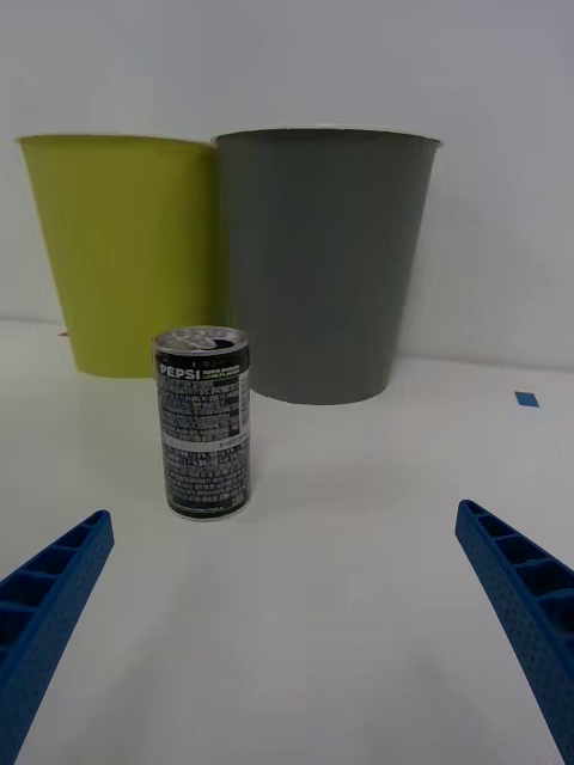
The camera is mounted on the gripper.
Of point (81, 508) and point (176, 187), point (81, 508) is lower.
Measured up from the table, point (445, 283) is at 9.3 centimeters.
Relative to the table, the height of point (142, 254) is 12.8 centimeters.
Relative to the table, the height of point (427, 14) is 35.1 centimeters.
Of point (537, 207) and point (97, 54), point (537, 207) is lower.
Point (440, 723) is 0.0 centimeters above the table.
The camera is 17.4 centimeters above the table.
